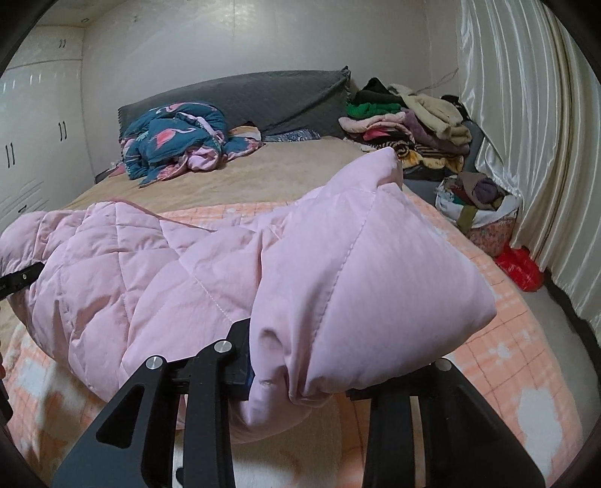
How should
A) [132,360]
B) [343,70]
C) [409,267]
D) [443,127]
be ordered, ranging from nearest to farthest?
[409,267]
[132,360]
[443,127]
[343,70]

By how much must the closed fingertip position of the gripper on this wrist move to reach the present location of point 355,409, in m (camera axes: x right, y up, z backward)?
(0.050, -0.113, -0.039)

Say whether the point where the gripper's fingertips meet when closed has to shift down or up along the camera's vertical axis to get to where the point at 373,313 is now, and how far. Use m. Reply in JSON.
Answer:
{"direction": "up", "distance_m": 0.018}

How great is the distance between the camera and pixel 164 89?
1529mm

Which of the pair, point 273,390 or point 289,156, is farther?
point 289,156

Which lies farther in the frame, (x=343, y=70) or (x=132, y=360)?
(x=343, y=70)

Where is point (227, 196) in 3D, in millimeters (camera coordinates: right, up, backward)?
(-216, 147, -653)

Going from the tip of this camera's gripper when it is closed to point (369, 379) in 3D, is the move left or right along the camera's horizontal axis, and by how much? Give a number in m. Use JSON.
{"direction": "right", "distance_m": 0.019}

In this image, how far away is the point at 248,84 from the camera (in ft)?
4.999

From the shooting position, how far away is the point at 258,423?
67mm

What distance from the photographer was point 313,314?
6.4 cm

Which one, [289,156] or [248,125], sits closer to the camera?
[289,156]

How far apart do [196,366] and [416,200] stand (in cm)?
66.2

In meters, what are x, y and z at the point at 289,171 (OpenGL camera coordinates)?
(-0.037, 0.284, -0.845)

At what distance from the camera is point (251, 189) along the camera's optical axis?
2.303ft

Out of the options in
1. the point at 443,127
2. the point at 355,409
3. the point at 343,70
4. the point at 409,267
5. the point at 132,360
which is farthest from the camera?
the point at 343,70

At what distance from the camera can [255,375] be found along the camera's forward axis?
0.066m

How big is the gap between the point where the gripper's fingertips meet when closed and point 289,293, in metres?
0.065

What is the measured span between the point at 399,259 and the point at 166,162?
3.942 ft

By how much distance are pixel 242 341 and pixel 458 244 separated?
1.502ft

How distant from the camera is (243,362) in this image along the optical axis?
0.071 m

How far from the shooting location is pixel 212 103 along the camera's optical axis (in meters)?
1.546

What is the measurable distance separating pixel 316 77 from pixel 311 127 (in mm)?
472

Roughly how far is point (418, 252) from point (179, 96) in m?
2.204

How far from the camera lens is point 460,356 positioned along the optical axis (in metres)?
0.196

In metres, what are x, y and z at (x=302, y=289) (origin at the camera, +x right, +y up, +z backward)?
(0.001, -0.013, -0.066)
